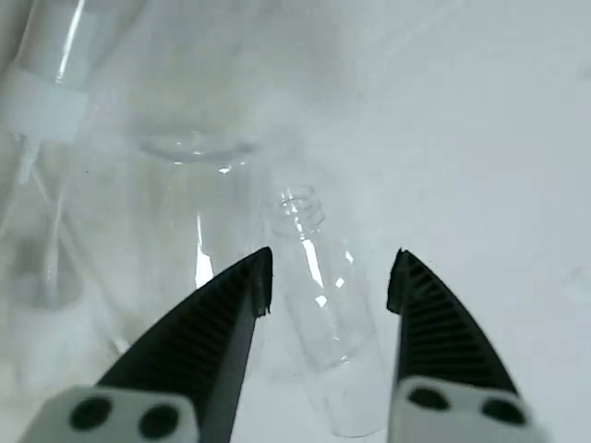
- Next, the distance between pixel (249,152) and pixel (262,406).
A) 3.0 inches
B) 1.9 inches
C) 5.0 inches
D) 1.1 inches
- C
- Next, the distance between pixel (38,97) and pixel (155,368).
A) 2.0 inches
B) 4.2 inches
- B
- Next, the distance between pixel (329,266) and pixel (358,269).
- 0.6 inches.
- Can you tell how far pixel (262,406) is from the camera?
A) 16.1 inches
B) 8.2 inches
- B
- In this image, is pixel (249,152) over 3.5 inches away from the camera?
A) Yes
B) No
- A
